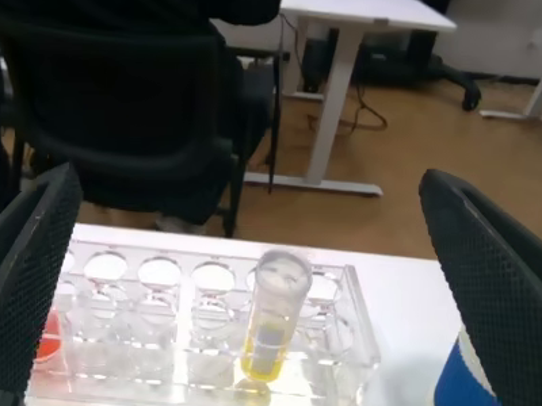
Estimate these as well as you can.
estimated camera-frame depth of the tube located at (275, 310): 240 mm
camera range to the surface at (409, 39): 2886 mm
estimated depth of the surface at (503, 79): 3338 mm
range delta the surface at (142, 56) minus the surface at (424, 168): -1433 mm
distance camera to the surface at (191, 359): 303 mm
